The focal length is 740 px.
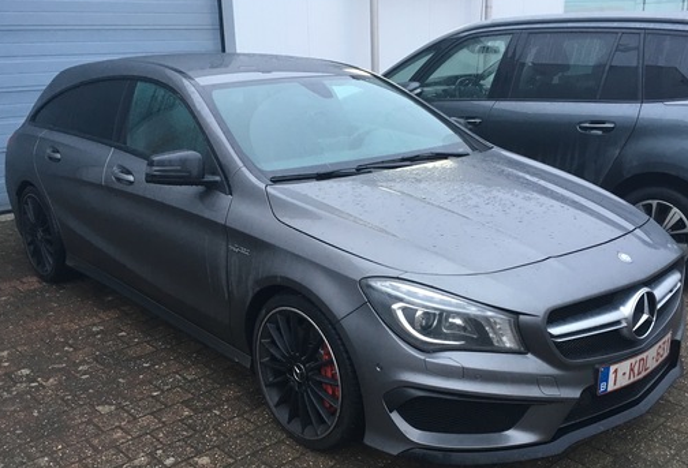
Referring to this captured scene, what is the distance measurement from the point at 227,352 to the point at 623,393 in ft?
5.86

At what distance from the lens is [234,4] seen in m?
8.18

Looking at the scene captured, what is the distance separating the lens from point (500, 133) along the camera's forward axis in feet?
18.2

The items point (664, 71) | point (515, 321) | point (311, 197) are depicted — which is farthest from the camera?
point (664, 71)

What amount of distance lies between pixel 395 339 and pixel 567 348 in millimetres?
626

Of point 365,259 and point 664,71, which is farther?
point 664,71

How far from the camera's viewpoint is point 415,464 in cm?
300

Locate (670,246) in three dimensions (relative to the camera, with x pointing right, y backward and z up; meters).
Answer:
(1.47, -3.27, -0.06)

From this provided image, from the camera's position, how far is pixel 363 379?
2.74m

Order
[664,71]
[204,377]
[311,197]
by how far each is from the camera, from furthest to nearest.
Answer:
[664,71], [204,377], [311,197]

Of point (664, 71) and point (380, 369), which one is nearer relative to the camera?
point (380, 369)

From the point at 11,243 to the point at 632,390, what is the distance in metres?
5.21

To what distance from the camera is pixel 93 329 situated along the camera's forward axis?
4.44 meters

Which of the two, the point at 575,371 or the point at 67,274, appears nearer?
the point at 575,371

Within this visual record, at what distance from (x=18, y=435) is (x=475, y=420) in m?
2.07

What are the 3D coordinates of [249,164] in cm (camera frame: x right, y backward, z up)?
(-44, -342, 32)

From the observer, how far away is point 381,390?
2683 mm

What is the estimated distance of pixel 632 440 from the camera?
10.2ft

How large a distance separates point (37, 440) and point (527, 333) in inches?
86.5

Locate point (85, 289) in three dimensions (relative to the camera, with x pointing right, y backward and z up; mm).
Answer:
(-1789, -5127, -388)

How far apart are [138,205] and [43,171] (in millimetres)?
1354

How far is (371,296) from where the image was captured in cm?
271

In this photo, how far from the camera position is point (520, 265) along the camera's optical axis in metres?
2.77
